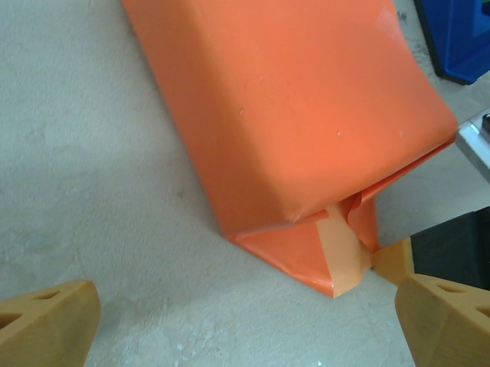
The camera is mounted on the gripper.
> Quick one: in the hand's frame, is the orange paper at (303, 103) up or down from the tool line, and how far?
Move the gripper 1.7 in up.
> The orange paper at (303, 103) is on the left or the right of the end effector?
I'm going with right.
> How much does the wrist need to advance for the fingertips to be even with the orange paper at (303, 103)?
2.8 in in the pointing direction.
